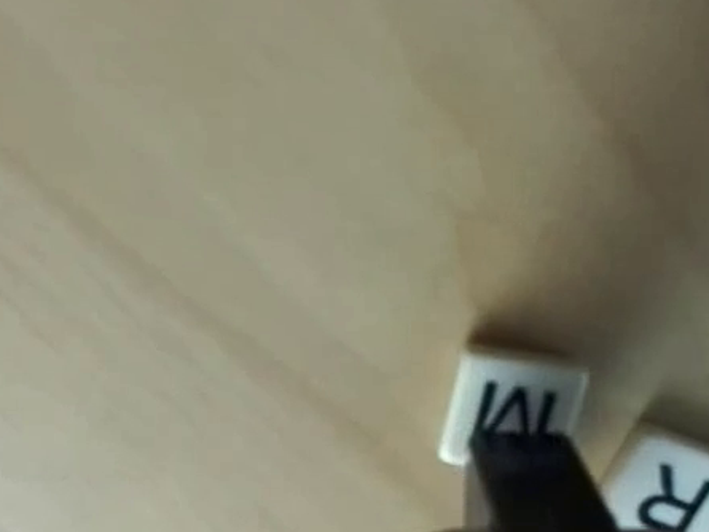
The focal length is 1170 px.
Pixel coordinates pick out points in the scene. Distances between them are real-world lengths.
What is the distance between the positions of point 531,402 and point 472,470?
0.057ft

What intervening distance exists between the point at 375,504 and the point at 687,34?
0.267ft

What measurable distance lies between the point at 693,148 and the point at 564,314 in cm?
2.8

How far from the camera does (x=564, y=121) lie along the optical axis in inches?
6.24

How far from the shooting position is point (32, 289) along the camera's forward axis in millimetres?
166

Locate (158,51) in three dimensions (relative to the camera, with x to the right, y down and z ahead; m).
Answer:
(-0.026, -0.028, 0.154)

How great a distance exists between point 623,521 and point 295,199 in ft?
0.233

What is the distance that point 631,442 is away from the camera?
0.175 meters

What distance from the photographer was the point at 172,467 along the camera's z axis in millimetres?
177

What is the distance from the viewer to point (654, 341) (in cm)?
17.0

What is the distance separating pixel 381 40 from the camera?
0.154 meters

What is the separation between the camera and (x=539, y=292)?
0.548 feet

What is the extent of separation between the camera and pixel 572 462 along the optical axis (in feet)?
0.513

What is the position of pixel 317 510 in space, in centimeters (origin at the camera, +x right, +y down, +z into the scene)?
(-0.6, 3.8, 18.0)

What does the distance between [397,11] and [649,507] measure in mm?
83

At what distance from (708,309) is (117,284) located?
8.4 cm

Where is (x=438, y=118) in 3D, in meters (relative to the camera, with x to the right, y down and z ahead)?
(0.011, -0.019, 0.158)

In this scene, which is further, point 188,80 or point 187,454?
point 187,454

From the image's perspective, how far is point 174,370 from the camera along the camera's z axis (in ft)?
0.562
